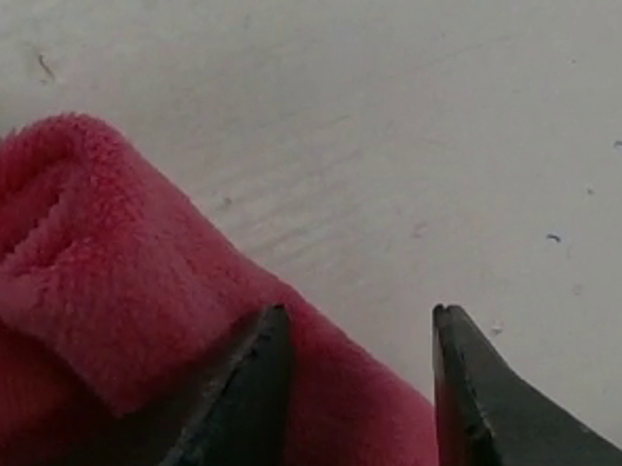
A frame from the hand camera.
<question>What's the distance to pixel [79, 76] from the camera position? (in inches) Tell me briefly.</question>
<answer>The distance between the lens and pixel [79, 76] is 6.0 inches.</answer>
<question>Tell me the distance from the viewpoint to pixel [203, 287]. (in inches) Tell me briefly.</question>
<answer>The distance between the lens and pixel [203, 287] is 5.4 inches.</answer>
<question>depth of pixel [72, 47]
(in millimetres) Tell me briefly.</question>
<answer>From the lens, pixel [72, 47] is about 151 millimetres away.</answer>
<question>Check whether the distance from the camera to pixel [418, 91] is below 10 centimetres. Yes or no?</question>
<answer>no</answer>
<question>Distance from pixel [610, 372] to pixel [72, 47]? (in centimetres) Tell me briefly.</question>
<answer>The distance separating pixel [72, 47] and pixel [610, 372] is roughly 17.0 centimetres.</answer>
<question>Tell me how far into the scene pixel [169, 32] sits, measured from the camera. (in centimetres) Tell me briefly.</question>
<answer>Relative to the camera, pixel [169, 32] sits at a depth of 16.0 centimetres.</answer>
